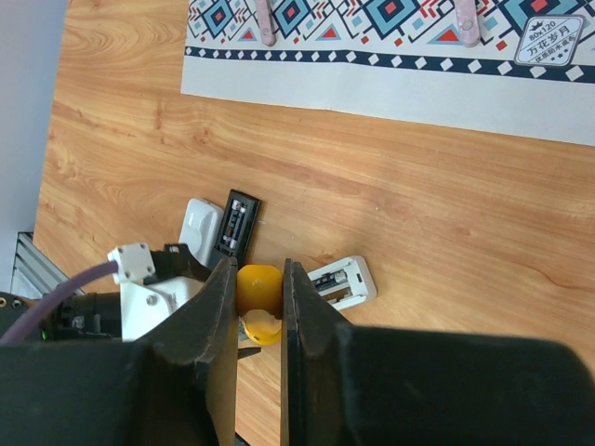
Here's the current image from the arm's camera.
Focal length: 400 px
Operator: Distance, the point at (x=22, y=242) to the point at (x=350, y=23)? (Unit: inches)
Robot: Around 28in
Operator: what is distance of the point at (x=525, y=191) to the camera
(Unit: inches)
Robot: Around 10in
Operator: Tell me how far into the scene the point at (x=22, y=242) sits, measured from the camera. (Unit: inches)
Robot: Around 28in
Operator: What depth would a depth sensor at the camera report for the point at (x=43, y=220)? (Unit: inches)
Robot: Around 26in
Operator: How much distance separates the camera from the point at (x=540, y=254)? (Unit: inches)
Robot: Around 10in
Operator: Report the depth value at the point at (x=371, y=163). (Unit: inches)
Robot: Around 12in
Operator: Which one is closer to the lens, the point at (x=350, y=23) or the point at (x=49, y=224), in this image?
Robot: The point at (x=350, y=23)
